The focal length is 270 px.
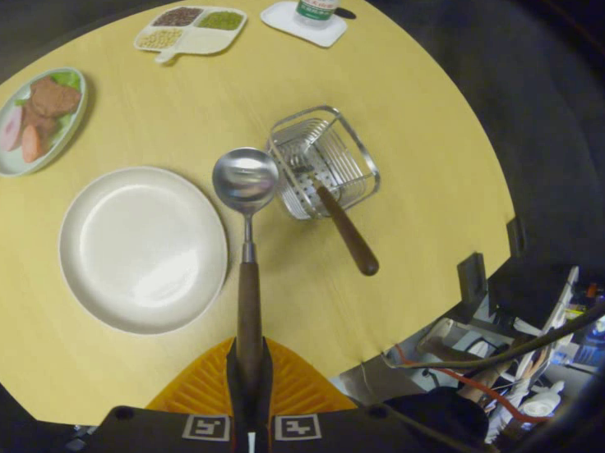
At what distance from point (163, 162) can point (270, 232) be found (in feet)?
0.547

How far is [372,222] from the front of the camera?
1.172ft

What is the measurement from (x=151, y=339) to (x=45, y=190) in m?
0.283

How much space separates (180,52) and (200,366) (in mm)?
441

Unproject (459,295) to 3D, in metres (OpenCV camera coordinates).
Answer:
(0.287, 0.132, 0.408)

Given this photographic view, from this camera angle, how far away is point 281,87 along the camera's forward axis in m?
0.339

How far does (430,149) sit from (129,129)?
453mm

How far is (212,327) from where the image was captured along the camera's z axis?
0.974ft

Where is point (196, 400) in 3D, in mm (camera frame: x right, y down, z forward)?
(-35, 72, 72)

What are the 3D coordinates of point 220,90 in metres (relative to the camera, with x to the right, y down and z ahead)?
(-0.103, -0.219, 0.317)

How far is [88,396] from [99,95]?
550 mm

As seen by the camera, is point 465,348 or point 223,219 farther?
point 465,348

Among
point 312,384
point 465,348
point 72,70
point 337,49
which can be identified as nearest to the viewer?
point 312,384

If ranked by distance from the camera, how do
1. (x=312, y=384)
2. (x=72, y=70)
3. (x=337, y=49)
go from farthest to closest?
1. (x=337, y=49)
2. (x=72, y=70)
3. (x=312, y=384)

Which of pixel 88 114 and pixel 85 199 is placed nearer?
pixel 85 199

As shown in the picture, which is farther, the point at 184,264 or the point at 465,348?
the point at 465,348

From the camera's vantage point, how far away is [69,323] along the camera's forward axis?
0.243m

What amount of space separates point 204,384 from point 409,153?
0.417 metres

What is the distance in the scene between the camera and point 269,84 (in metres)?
0.335

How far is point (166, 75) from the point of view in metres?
0.297

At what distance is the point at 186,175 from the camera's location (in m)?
0.299

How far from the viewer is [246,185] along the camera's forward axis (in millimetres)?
162

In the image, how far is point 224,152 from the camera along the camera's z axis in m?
0.313
